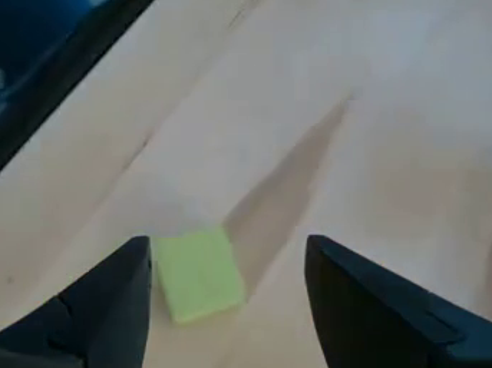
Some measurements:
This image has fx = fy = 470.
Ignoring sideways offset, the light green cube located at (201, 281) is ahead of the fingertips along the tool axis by 57 millimetres.
